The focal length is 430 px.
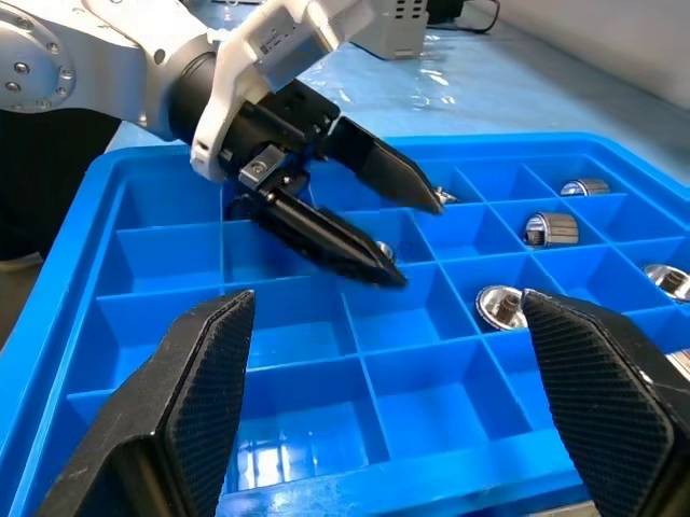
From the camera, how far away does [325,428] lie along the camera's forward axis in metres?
0.182

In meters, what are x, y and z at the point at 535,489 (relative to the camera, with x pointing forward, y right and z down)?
(0.124, 0.059, 0.068)

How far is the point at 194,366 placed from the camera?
0.225 ft

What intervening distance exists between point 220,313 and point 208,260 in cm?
15.8

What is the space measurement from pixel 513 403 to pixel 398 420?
0.049 m

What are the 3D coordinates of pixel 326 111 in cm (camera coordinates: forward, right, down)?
(21.9, -0.6, -7.6)

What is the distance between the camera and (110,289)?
20.2 cm

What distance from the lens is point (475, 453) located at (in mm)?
128

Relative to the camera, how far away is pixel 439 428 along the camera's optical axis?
0.187 meters

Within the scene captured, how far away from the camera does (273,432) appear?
179 mm

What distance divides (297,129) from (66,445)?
152 millimetres

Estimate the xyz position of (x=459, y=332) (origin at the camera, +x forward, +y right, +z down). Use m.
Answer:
(0.204, 0.059, 0.035)

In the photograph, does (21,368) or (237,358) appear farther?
(21,368)

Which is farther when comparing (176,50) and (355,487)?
(176,50)

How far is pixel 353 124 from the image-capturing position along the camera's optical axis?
228 millimetres

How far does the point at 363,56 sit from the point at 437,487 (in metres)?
0.650

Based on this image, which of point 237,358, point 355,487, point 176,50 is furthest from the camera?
point 176,50

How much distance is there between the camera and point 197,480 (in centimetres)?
6.6

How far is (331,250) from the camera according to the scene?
0.192 meters

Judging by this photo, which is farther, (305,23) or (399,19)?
(399,19)

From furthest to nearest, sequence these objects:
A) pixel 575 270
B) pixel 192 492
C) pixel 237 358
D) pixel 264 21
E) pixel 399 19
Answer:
1. pixel 399 19
2. pixel 575 270
3. pixel 264 21
4. pixel 237 358
5. pixel 192 492

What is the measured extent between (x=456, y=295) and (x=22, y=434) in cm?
17.6

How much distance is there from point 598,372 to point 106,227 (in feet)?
0.726
